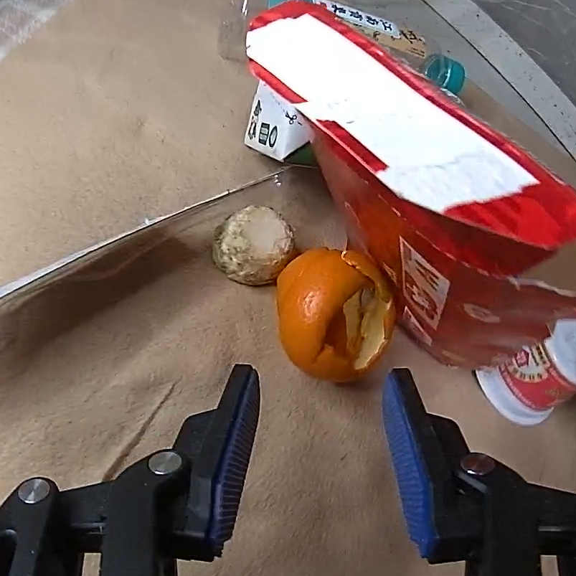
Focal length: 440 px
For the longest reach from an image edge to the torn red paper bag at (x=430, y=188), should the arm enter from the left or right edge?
Left.
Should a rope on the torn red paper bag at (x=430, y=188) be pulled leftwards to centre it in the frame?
Yes.
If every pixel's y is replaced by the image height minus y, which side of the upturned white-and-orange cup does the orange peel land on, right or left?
Left.
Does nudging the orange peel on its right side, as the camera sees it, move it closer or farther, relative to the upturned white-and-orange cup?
Farther.
